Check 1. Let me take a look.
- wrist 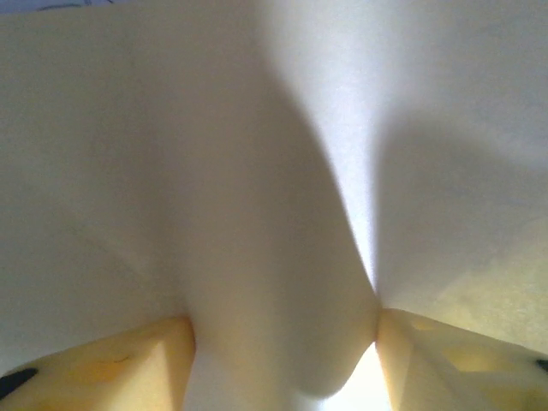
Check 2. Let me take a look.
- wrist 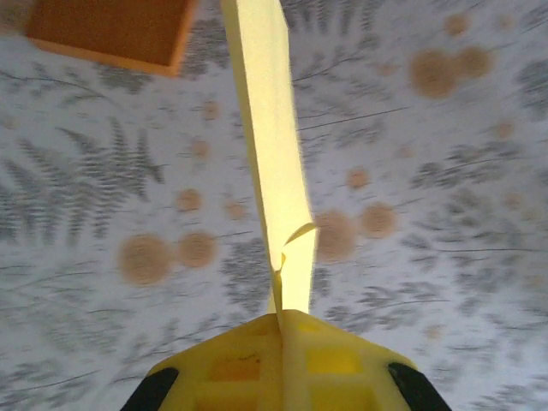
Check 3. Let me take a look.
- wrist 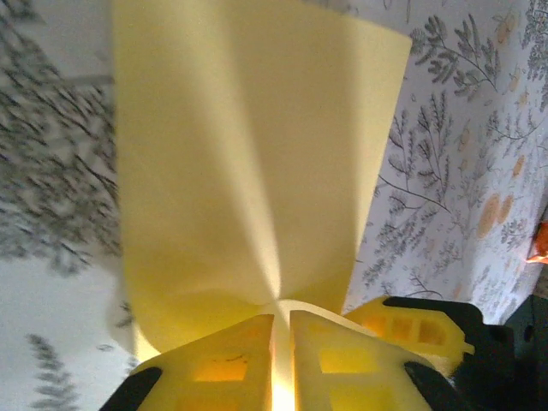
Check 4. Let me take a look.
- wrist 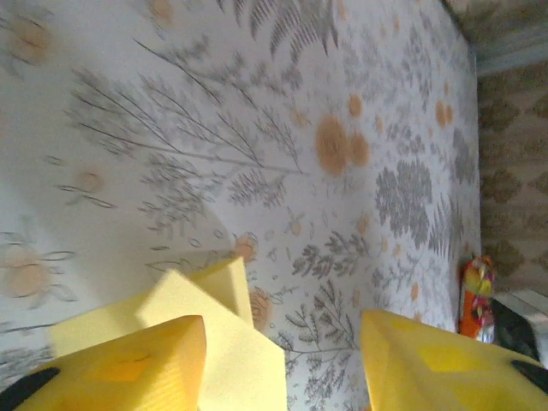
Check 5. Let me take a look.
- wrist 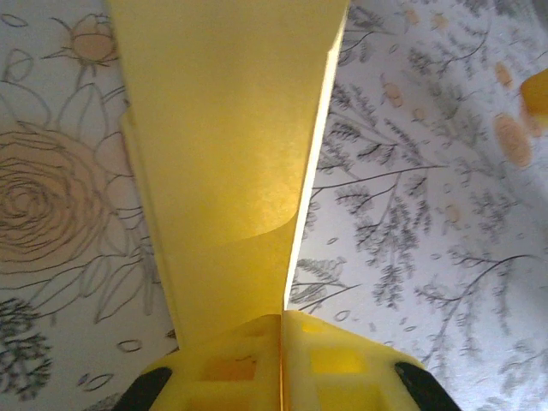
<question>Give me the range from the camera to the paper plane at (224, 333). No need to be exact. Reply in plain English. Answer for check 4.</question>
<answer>It's 15 centimeters away.</answer>
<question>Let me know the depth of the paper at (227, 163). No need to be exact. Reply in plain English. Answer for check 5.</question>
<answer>Maybe 11 centimeters.</answer>
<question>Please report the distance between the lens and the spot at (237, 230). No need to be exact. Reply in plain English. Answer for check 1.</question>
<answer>Approximately 8 centimeters.</answer>
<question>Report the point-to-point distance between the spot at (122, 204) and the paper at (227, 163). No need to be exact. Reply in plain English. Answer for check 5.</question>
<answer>About 3 centimeters.</answer>
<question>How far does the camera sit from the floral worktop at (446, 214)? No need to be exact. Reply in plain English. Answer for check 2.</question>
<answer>Looks like 28 centimeters.</answer>
